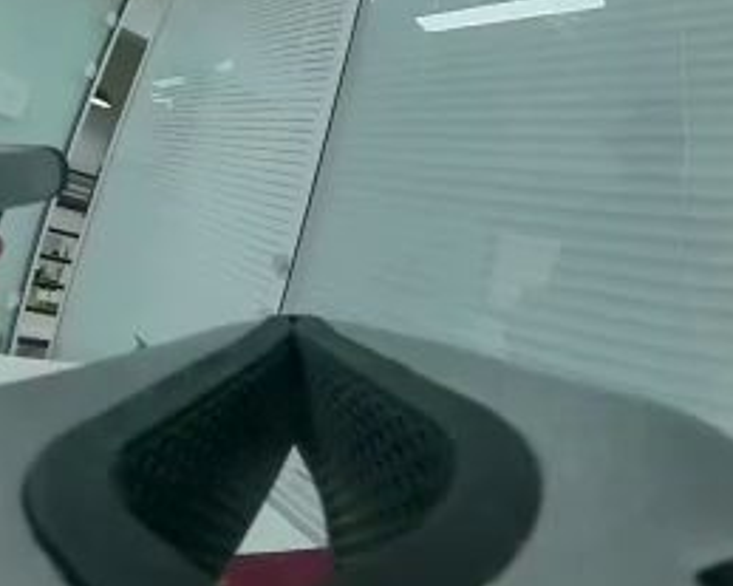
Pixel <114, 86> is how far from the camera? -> ~205.1 cm.
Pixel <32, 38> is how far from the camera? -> ~160.0 cm.
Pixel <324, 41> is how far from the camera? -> ~77.5 cm.
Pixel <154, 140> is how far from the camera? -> ~118.5 cm.
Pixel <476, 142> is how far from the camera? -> ~58.5 cm.
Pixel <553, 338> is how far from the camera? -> ~52.9 cm.
